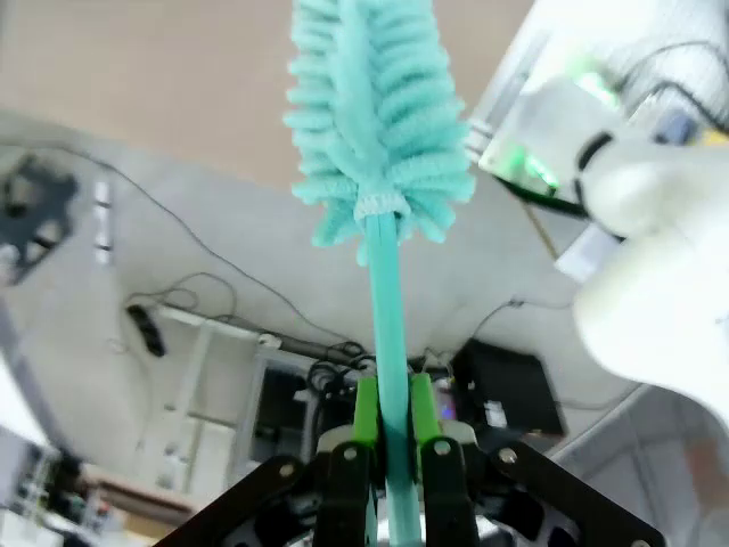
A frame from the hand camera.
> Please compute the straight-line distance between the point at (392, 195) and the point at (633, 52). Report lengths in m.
0.589 m
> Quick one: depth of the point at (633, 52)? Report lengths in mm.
452 mm
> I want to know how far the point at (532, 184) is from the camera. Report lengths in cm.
58.0 cm
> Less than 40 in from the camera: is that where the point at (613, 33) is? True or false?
true
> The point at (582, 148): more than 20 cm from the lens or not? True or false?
true
